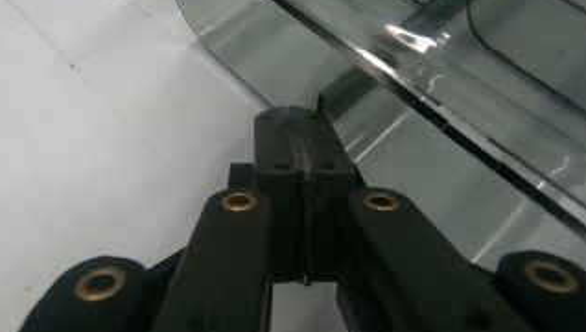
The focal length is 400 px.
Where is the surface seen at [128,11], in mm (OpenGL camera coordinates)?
(-57, 54, -136)

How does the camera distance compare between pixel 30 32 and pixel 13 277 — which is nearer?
pixel 13 277

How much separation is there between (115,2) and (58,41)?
0.078ft

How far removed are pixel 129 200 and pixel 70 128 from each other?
0.104ft

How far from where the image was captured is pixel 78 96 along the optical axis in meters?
0.12

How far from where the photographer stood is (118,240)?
0.336ft

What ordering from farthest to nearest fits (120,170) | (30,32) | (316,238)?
(30,32), (120,170), (316,238)

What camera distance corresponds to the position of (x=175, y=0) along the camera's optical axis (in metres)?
0.14

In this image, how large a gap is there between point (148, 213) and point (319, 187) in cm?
5.0

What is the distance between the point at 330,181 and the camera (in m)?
0.09

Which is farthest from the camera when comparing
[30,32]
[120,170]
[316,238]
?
[30,32]

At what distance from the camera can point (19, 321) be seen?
94mm

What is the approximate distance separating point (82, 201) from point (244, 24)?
0.248 ft

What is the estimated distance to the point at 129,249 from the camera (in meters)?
0.10

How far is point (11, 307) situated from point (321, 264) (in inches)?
3.07

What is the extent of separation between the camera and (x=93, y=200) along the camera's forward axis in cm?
10.7

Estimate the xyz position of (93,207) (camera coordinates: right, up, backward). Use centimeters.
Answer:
(-5.5, -1.1, -10.6)

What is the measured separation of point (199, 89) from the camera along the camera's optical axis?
12.2 cm

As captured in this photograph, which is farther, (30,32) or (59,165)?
(30,32)

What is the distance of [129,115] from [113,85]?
0.01 m

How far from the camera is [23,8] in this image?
0.14 m

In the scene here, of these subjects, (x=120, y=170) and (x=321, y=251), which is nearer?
(x=321, y=251)

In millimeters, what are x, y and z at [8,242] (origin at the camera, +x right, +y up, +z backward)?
(-76, -20, -102)
